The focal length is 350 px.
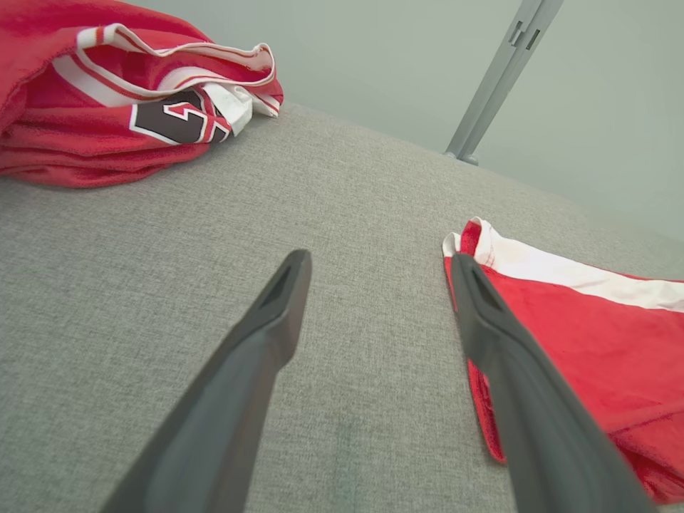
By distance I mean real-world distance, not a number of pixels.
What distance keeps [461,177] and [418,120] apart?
1.143 feet

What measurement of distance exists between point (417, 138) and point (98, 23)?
0.55 meters

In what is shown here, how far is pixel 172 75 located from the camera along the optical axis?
22.9cm

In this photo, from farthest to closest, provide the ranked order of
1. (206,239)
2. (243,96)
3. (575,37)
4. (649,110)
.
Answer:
1. (649,110)
2. (575,37)
3. (243,96)
4. (206,239)

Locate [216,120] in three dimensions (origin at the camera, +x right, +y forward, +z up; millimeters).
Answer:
(-83, 235, 91)

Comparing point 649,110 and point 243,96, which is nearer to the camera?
point 243,96

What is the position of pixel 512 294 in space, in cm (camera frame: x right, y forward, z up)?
(11.5, 22.6, -2.6)

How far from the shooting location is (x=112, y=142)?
7.59 inches

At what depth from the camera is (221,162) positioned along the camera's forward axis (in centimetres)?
25.0

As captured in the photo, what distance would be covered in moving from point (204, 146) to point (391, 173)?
0.505 ft

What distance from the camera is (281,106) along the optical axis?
0.35m

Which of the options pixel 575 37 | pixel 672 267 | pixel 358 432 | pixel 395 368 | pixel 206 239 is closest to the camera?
pixel 358 432

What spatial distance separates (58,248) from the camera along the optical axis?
0.17 meters

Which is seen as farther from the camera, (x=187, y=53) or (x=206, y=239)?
(x=187, y=53)

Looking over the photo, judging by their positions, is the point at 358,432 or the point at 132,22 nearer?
the point at 358,432

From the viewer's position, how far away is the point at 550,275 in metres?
0.25

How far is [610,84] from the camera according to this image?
585mm

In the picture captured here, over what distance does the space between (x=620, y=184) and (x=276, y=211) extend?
33.48 inches

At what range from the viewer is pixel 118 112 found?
19.0 centimetres

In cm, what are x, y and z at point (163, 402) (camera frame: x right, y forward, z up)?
(-7.1, 14.5, -5.8)

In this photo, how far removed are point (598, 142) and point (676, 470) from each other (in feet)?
2.31

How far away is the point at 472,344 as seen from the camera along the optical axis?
0.269ft

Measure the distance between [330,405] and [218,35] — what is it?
2.097 feet
